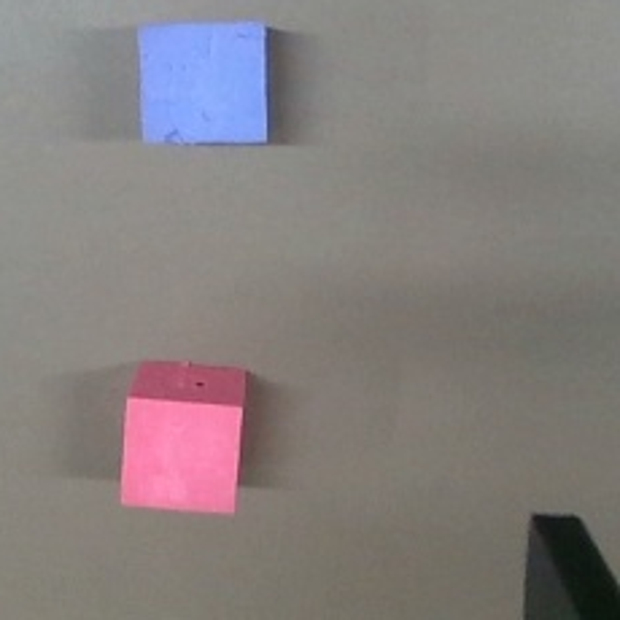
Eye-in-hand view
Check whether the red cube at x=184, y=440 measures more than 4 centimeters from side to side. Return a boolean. True
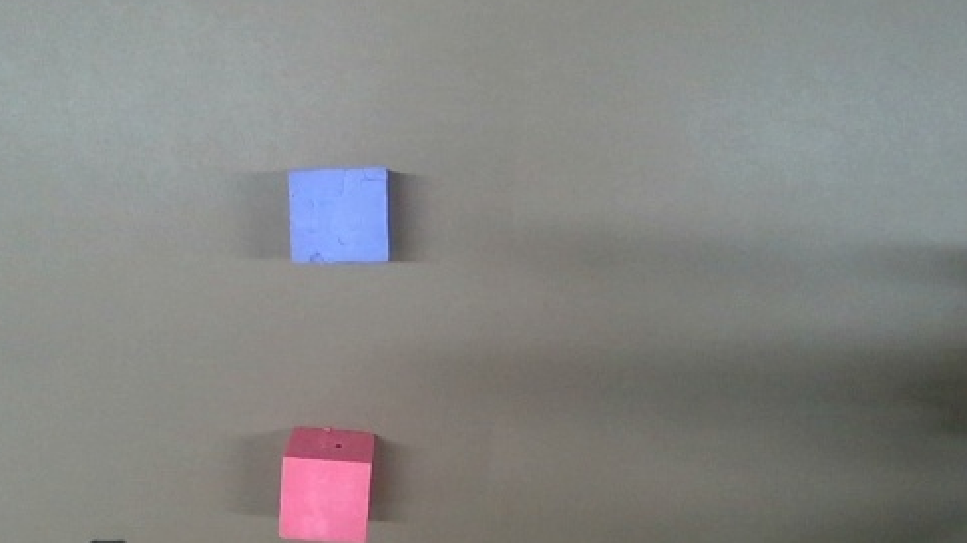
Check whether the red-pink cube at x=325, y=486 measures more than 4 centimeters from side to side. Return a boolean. True
